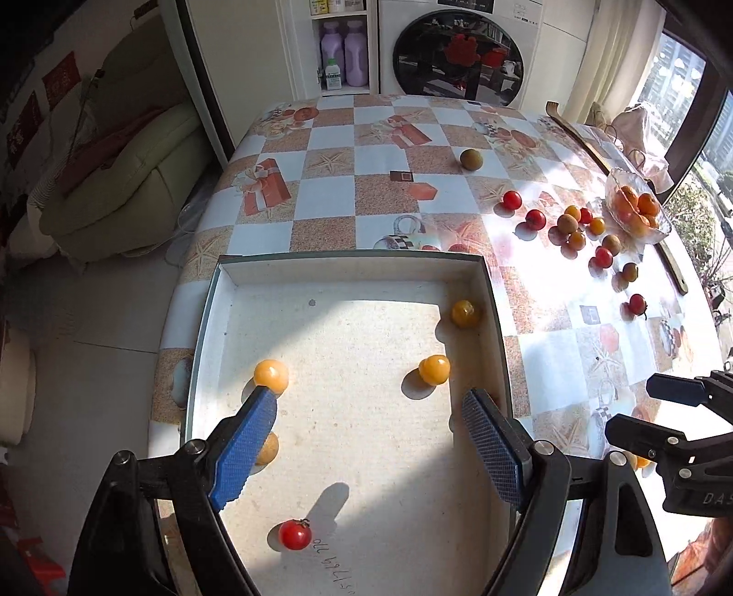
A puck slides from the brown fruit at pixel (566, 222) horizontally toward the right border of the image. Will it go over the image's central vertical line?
No
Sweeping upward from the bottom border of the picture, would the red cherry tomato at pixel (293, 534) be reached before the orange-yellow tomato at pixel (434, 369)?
Yes
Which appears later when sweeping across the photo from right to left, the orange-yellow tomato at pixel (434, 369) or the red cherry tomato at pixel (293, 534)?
The red cherry tomato
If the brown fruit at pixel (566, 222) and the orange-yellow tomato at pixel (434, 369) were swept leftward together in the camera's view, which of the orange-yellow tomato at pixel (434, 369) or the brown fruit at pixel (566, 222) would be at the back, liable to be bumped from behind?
The brown fruit
